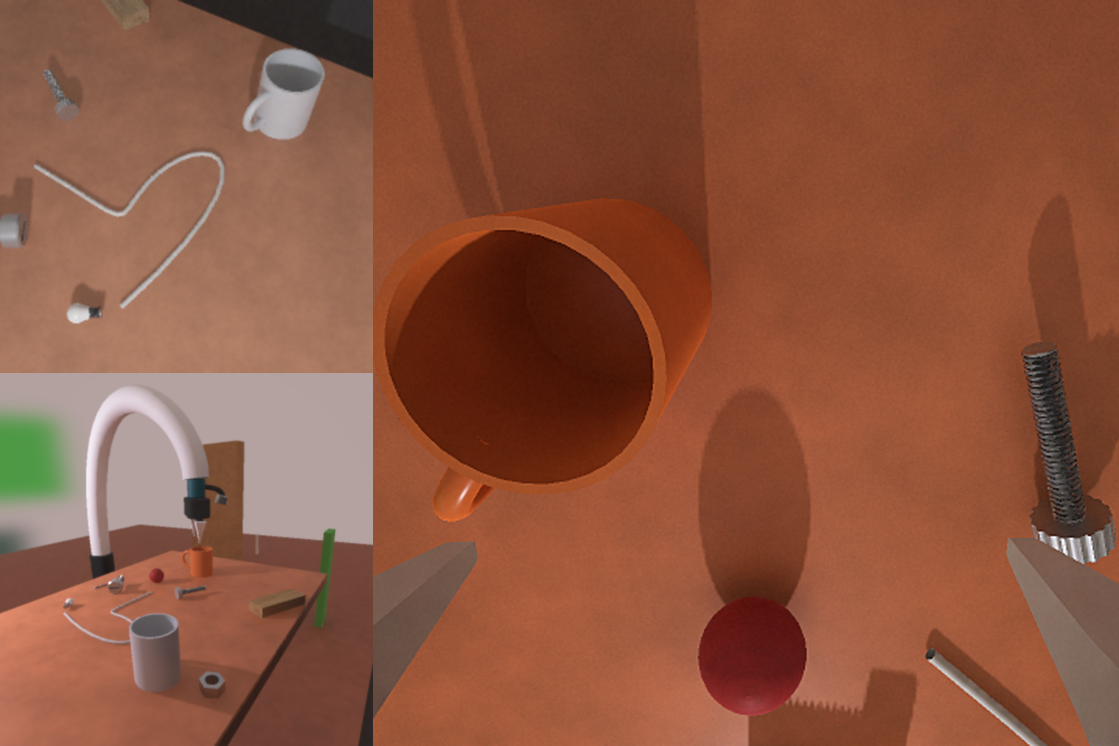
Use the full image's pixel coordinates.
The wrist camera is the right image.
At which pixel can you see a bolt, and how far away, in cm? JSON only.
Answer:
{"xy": [1067, 510], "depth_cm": 21.3}

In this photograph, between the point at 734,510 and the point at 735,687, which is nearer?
the point at 735,687

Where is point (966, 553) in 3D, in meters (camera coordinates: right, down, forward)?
(0.092, 0.075, 0.244)

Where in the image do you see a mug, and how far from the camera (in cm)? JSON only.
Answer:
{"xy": [538, 344], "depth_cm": 22.0}

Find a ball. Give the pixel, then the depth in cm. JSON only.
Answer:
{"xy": [753, 657], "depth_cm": 22.2}

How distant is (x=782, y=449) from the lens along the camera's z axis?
0.773ft

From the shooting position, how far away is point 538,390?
0.660ft

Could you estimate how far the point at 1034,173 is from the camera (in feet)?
0.64

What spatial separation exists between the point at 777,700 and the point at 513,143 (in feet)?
0.71

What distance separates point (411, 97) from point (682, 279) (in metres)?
0.11

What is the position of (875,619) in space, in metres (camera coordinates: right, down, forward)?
(0.056, 0.106, 0.258)

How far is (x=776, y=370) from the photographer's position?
8.88 inches

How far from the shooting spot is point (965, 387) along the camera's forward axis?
0.22 m

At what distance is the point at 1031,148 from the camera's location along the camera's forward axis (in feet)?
0.64

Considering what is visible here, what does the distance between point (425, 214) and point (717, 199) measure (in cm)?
10.1

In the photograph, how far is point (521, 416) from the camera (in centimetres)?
18.5

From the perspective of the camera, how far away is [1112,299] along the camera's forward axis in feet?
0.68

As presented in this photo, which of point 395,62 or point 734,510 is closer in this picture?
point 395,62

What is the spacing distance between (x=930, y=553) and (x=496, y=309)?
0.19 metres
